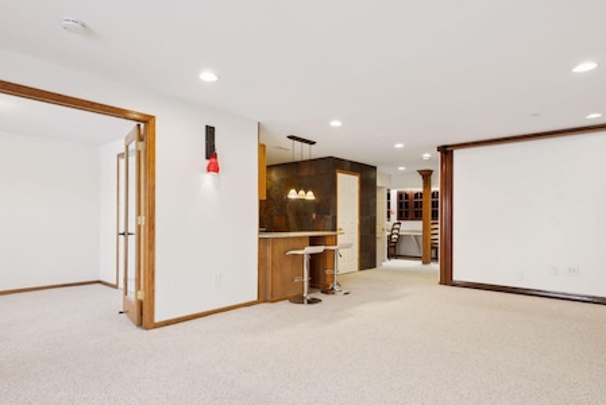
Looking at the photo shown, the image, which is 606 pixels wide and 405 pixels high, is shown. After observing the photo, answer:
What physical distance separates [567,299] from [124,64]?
20.1ft

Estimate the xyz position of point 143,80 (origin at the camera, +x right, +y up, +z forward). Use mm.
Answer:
(-1496, 1134, 3450)

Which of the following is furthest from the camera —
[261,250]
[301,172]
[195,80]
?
[301,172]

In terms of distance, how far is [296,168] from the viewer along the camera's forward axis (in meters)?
8.17

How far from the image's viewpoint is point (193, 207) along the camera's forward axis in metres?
4.07

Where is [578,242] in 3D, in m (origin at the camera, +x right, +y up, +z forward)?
(3.80, -0.56, 5.24)

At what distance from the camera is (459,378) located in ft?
8.36

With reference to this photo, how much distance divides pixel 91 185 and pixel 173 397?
5138 mm

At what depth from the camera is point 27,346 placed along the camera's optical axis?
305 cm

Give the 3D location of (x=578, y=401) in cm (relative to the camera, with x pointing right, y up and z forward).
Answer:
(167, -122, 225)

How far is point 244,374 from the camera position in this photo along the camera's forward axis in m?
2.55

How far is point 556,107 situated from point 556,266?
7.69 ft

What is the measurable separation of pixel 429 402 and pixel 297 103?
3172 millimetres

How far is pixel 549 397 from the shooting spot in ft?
7.53

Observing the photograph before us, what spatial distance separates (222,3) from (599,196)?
5428 millimetres

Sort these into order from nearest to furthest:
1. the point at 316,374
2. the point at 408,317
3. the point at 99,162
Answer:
1. the point at 316,374
2. the point at 408,317
3. the point at 99,162

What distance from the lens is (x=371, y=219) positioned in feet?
28.4

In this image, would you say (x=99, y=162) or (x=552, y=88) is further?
(x=99, y=162)

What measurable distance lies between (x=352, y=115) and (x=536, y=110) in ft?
6.97

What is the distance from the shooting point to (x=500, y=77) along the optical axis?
3.47m

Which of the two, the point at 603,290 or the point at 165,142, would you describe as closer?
the point at 165,142

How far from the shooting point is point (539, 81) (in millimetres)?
3594

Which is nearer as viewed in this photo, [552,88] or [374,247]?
[552,88]
